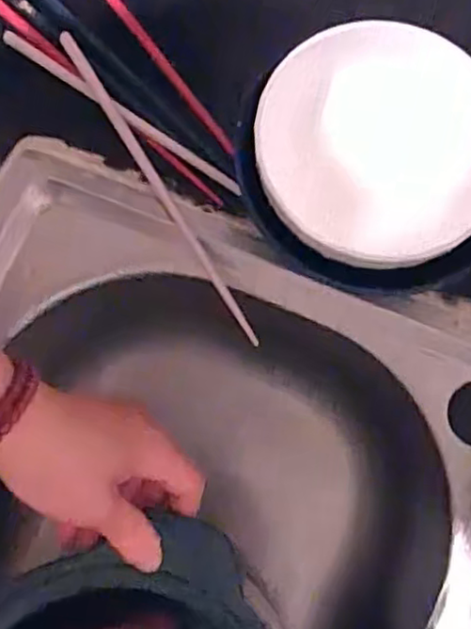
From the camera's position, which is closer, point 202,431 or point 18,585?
point 18,585

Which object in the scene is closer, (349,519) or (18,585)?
(18,585)

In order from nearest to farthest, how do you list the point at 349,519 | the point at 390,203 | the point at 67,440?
1. the point at 67,440
2. the point at 390,203
3. the point at 349,519

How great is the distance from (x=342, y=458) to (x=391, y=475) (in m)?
0.038

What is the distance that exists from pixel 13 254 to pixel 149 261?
87 mm

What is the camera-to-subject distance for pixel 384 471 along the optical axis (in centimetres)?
48.6

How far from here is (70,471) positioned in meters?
0.334

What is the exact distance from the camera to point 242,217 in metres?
0.436

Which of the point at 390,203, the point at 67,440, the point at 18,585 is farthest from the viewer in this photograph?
the point at 390,203

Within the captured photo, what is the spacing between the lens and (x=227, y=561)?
0.398m

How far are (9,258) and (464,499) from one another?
1.058ft

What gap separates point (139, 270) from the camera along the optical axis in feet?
1.429

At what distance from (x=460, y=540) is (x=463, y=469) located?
42 millimetres

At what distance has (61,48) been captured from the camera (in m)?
0.458

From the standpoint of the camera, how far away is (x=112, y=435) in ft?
1.133

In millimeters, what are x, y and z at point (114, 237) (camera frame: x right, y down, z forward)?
(-79, -50, 433)

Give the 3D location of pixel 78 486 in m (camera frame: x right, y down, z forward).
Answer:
(-0.079, 0.086, 0.337)

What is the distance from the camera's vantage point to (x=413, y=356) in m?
0.420

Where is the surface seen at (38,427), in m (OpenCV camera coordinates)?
(-0.097, 0.055, 0.331)

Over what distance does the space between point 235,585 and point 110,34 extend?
1.255 feet

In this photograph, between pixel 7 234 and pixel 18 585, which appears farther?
pixel 7 234

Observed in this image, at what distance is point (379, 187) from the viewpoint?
1.400 ft

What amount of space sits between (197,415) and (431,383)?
0.194 metres
